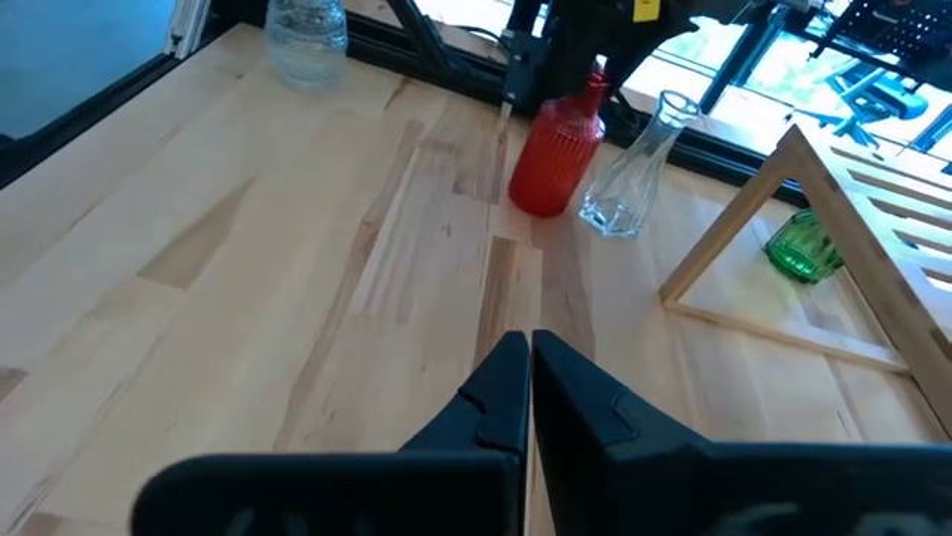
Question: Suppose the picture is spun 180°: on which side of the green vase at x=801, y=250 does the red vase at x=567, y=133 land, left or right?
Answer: right

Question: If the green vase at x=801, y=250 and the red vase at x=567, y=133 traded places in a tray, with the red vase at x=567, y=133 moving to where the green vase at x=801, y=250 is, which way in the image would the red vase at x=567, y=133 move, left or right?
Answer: right

